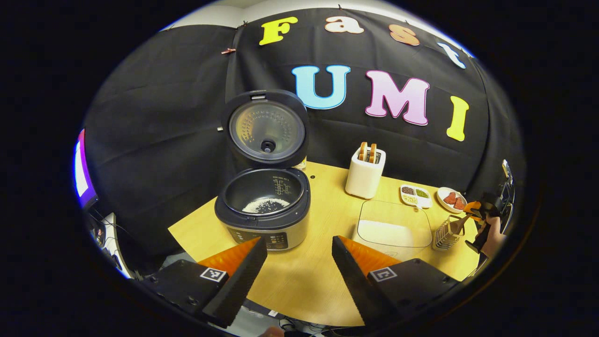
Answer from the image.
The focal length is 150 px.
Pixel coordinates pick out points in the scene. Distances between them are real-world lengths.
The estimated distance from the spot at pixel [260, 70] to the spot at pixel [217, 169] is 832 millimeters.
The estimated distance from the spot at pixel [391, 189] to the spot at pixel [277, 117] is 585 millimeters.
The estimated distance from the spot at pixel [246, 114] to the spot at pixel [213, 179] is 782 millimeters.
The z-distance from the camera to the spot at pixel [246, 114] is 340 millimeters.
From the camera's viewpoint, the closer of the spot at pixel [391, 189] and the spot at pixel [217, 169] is the spot at pixel [391, 189].
